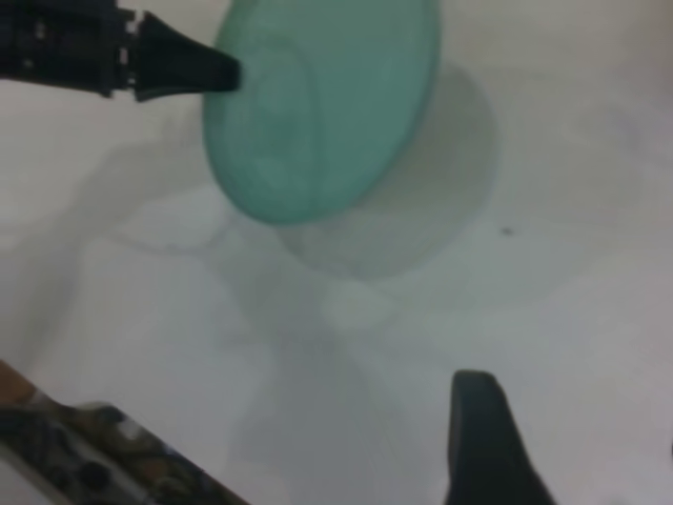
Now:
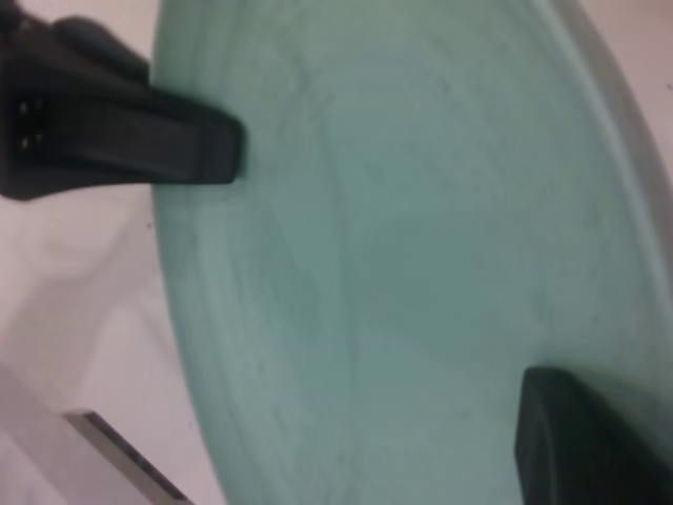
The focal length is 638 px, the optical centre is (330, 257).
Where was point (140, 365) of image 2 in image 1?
[160, 367]
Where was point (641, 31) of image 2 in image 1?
[590, 148]
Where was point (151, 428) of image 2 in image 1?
[171, 421]
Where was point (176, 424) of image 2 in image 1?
[196, 417]
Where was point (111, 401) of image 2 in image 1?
[129, 397]
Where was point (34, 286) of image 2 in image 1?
[43, 295]
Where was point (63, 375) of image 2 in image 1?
[76, 374]
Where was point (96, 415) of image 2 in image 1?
[112, 409]
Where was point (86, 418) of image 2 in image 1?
[101, 412]
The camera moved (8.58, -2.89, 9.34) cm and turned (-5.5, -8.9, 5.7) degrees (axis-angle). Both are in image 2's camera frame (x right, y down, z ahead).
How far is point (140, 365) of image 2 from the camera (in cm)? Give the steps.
In image 1: (160, 367)
Lens distortion: small
Corrected for the turn = (160, 367) rotated by (5.5, 8.9, -5.7) degrees = (272, 313)
Parallax in x = 272 − 140 = 132 px
Pixels from centre = 272 − 330 = -58 px
Depth = (focal length × move right − pixels from centre × move ahead) / parallax = (638 × 8.58 − (-58) × 9.34) / 132 = (5474.04 − (-541.72)) / 132 = 6015.76 / 132 = 45.6 cm
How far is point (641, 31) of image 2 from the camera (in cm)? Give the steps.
In image 1: (590, 148)
Lens distortion: small
Corrected for the turn = (590, 148) rotated by (5.5, 8.9, -5.7) degrees = (706, 39)
Parallax in x = 706 − 641 = 65 px
Pixels from centre = 706 − 330 = 376 px
Depth = (focal length × move right − pixels from centre × move ahead) / parallax = (638 × 8.58 − 376 × 9.34) / 65 = (5474.04 − 3511.84) / 65 = 1962.2 / 65 = 30.2 cm
